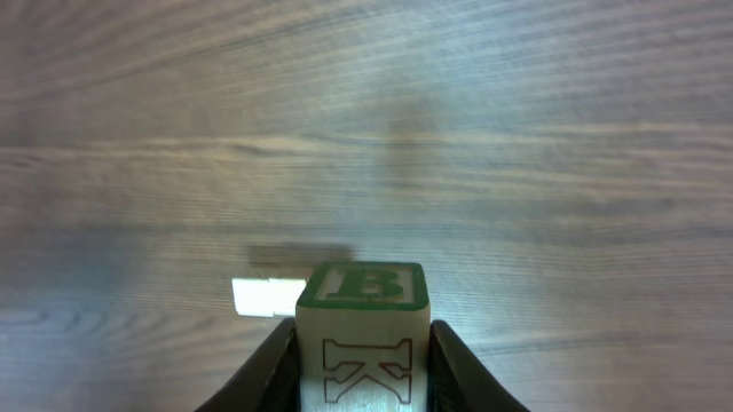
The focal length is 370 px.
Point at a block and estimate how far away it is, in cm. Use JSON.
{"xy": [362, 308], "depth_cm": 8.2}
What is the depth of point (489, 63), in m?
0.256
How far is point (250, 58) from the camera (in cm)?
27.8
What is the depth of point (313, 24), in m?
0.266
